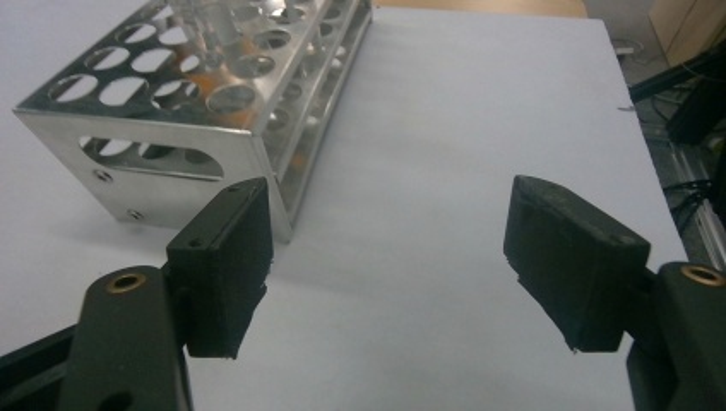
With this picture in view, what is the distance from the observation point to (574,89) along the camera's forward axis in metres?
0.26

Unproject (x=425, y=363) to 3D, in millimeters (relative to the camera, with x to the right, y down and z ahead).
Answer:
(26, 64, 151)

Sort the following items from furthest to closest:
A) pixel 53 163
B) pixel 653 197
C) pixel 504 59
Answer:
pixel 504 59 > pixel 53 163 > pixel 653 197

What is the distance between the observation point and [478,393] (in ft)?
0.47

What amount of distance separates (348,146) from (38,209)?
7.17 inches

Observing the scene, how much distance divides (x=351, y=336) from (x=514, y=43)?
271mm

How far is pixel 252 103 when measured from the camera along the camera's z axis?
0.14 meters

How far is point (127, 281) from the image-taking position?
7.0cm

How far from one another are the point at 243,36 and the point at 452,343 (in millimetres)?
166

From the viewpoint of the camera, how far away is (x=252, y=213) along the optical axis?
8.7 cm

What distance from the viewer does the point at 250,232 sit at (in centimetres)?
8.6

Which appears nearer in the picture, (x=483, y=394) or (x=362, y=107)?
(x=483, y=394)

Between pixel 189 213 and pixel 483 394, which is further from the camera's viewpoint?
pixel 189 213

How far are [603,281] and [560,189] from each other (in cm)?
2.7

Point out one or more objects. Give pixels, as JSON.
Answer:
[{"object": "rack", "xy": [184, 149]}]

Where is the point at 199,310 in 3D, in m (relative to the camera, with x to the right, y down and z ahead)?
(-0.031, 0.020, 0.071)

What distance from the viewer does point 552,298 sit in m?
0.08

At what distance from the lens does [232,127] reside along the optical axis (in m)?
0.14
